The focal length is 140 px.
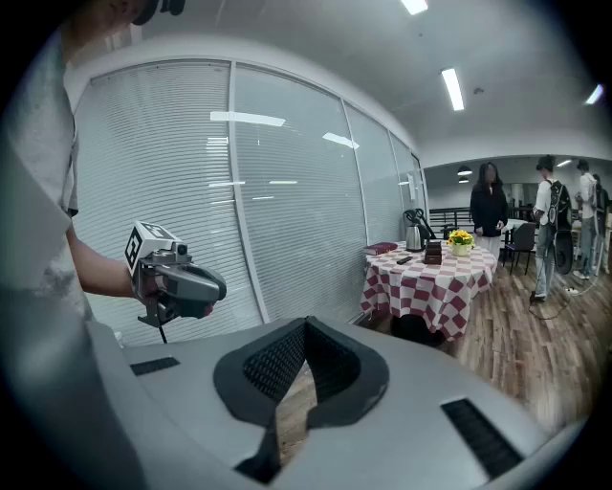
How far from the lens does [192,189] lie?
0.576 m

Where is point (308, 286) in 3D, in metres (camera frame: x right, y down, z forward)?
(0.014, 0.270, 0.991)

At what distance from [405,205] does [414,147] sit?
6.136 feet

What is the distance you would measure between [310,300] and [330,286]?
202 mm

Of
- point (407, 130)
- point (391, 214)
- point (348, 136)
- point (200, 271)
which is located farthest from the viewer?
point (407, 130)

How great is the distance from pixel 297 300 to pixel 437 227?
14.940 feet

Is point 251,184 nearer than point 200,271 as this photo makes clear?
No

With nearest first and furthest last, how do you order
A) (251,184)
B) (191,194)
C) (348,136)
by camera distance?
(191,194), (251,184), (348,136)

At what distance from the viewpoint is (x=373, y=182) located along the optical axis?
4.614 ft

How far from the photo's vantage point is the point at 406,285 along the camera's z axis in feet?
2.275

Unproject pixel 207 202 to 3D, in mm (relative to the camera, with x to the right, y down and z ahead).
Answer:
(-493, -226, 623)

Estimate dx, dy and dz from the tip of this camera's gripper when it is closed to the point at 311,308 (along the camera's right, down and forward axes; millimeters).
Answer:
(42, 392, 910)

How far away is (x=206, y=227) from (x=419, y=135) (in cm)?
481.3

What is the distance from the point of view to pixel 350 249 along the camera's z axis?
1.222 metres

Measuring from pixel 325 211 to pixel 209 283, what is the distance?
969 mm

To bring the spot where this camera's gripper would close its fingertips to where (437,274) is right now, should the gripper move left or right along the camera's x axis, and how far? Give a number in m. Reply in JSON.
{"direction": "right", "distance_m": 0.689}

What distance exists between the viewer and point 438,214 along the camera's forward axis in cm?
324.3

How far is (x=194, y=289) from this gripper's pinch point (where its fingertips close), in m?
0.141

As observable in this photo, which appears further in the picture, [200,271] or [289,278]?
[289,278]

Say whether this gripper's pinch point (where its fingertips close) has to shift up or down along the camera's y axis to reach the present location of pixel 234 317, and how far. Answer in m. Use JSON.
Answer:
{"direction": "down", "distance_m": 0.338}

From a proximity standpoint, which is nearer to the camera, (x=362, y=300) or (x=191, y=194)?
(x=191, y=194)

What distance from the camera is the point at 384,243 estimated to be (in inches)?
50.64

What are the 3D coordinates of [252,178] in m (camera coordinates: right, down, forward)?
(-0.298, -0.388, 0.740)

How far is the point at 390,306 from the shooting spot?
2.552 ft

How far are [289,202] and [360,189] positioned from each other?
2.606 feet

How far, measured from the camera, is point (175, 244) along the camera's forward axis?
0.194m

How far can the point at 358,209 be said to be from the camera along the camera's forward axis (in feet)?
4.127
